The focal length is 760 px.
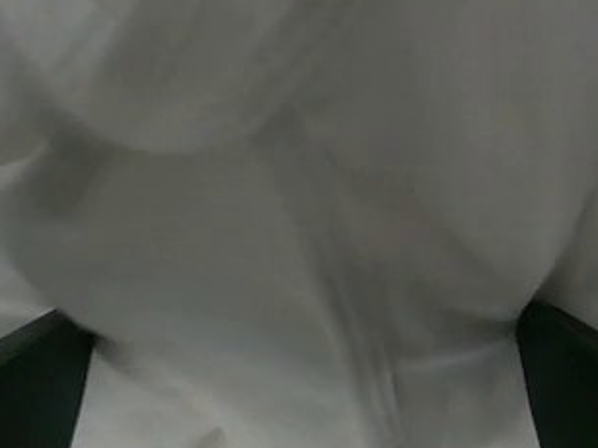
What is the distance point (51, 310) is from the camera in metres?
0.141

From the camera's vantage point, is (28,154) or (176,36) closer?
(176,36)

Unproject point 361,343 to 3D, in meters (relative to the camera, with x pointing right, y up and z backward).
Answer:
(0.011, -0.021, -0.136)

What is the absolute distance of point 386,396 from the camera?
0.140 meters

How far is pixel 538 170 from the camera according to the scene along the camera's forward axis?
0.137m

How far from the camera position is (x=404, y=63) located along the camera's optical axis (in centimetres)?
13.1

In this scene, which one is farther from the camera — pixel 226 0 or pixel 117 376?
pixel 117 376

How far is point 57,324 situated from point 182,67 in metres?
0.051

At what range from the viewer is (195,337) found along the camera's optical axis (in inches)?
5.41

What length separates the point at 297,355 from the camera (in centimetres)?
13.6

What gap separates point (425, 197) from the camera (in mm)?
135

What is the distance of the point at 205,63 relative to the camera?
0.429 ft

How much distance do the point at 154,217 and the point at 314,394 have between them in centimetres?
4.4

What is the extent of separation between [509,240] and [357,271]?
2.9cm

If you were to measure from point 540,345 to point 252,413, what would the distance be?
0.183 feet

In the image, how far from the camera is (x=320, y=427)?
0.144 m

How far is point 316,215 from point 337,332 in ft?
0.069

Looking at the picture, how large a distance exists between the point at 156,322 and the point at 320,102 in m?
0.049

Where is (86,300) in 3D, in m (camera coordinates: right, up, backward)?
(-0.037, -0.014, -0.134)

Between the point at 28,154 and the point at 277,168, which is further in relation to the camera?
the point at 28,154

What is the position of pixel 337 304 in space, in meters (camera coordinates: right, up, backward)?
(0.007, -0.014, -0.133)
